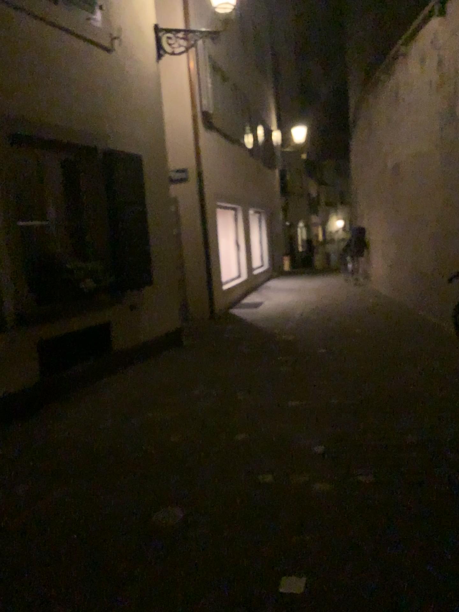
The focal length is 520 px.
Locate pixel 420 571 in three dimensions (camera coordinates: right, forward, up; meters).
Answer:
(0.83, 2.24, -1.18)

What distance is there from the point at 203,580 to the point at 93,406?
8.33ft

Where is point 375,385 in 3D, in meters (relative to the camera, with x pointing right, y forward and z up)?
(1.33, 4.68, -0.78)

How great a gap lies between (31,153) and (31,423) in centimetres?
239

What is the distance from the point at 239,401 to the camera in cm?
462

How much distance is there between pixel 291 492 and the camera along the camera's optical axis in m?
2.98

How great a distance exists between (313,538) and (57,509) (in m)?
1.45

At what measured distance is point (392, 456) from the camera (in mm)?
3277

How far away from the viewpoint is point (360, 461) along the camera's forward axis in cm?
325

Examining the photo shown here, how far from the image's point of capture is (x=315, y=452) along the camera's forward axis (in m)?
3.47

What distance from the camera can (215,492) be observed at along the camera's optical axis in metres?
3.07

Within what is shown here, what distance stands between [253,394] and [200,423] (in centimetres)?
78

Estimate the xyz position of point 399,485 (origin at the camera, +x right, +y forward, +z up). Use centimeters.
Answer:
(96, 292, -105)

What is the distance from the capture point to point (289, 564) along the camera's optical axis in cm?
233

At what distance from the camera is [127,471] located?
11.1 ft

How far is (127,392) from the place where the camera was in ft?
16.2
